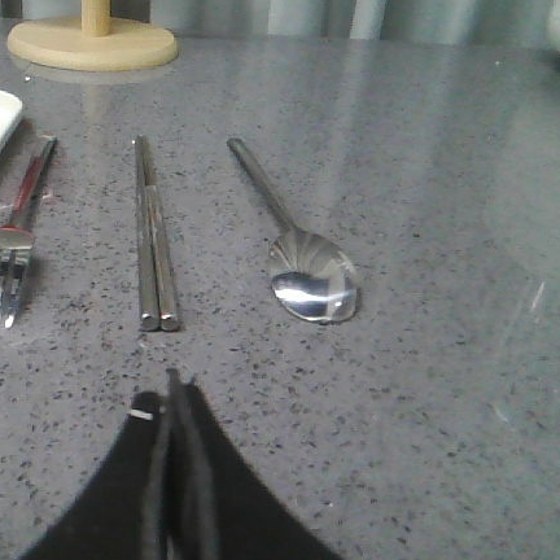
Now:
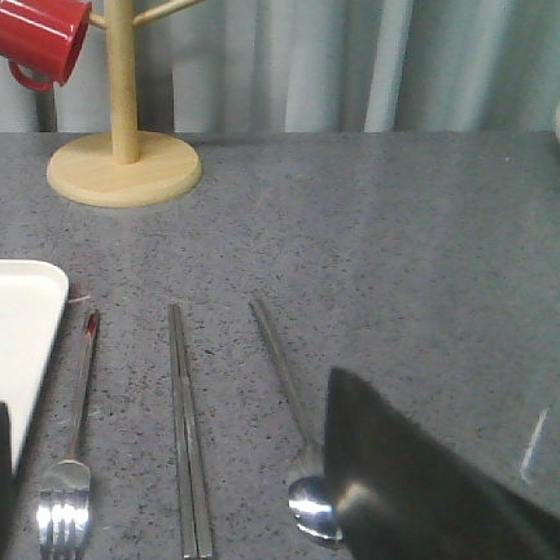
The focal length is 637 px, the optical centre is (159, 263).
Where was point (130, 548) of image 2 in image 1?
[77, 315]
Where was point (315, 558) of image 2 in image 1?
[300, 330]
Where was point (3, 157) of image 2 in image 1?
out of view
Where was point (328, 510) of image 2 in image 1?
[316, 292]
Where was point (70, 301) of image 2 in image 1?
[24, 129]
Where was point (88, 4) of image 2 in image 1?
out of view
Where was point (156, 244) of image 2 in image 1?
[124, 97]
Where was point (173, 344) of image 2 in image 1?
[139, 163]
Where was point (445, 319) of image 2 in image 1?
[442, 162]
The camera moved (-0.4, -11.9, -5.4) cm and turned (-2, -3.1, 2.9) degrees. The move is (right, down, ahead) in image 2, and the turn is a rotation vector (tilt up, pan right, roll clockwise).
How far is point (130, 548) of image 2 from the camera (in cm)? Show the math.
Same point in image 1: (77, 315)
Lens distortion: small
With the camera's turn undone = (77, 315) rotated by (2, 3.1, -2.9) degrees = (114, 296)
Shift in y = 296 - 548 = -252 px
Pixels from centre = 296 - 263 = 33 px
Depth = (focal length * move down - pixels from centre * move ahead) / shift = (637 * (-11.9) - 33 * (-5.4)) / (-252) = (-7580.3 - (-178.2)) / (-252) = -7402.1 / (-252) = 29.4 cm
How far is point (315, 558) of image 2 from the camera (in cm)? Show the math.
Same point in image 1: (300, 330)
Lens distortion: small
With the camera's turn undone = (300, 330) rotated by (2, 3.1, -2.9) degrees = (339, 300)
Shift in y = 300 - 558 = -258 px
Pixels from centre = 300 - 263 = 37 px
Depth = (focal length * move down - pixels from centre * move ahead) / shift = (637 * (-11.9) - 37 * (-5.4)) / (-258) = (-7580.3 - (-199.8)) / (-258) = -7380.5 / (-258) = 28.6 cm
